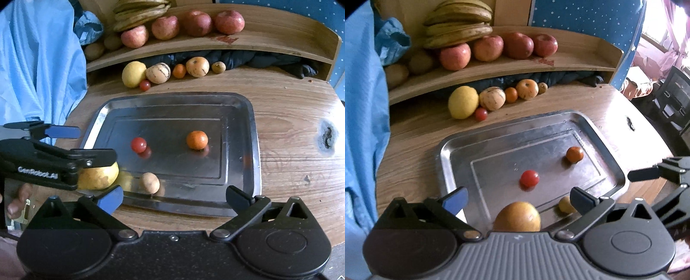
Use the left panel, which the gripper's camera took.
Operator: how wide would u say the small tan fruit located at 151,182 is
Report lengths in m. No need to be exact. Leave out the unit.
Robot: 0.02
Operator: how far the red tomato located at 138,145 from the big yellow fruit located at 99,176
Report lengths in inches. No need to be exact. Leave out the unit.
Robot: 3
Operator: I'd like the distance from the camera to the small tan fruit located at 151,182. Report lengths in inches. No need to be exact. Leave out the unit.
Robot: 8
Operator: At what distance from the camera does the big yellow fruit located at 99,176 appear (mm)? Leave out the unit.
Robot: 202
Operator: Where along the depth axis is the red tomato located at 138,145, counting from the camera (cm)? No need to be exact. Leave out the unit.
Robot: 24
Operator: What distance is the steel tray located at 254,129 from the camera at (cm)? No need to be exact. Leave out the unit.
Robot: 22
